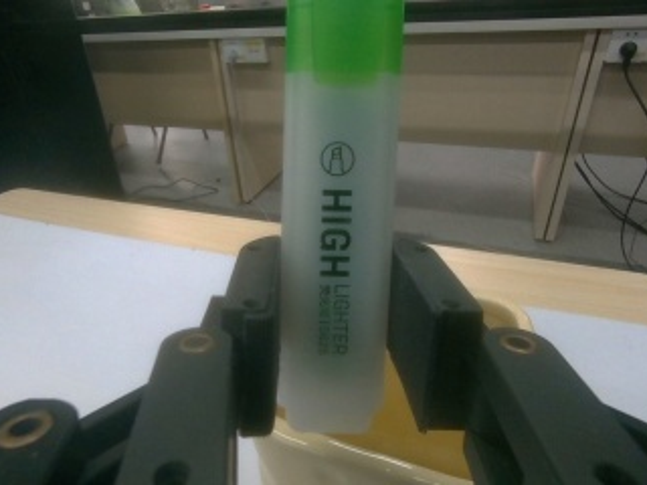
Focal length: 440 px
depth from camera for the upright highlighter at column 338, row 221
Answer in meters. 0.086 meters
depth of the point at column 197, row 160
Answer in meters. 2.365 meters
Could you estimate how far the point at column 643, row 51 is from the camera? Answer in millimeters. 1293 millimeters
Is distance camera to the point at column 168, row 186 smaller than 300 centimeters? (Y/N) Y
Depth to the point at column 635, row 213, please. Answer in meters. 1.815 meters
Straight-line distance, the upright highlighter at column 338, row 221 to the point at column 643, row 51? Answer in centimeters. 159.6 centimeters
